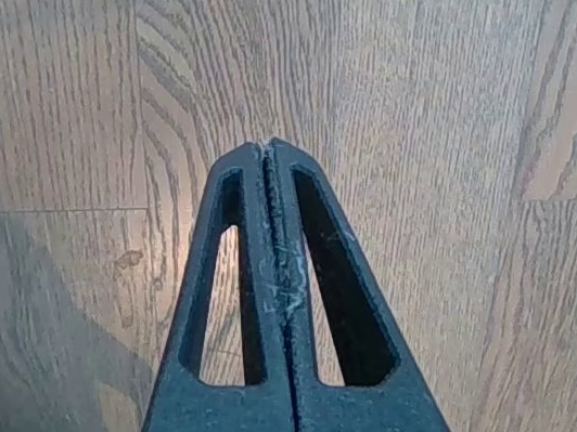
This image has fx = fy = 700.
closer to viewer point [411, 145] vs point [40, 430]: point [411, 145]
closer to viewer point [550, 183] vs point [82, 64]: point [82, 64]
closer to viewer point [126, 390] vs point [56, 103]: point [56, 103]
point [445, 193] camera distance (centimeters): 49.0
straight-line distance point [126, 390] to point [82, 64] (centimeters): 26.0
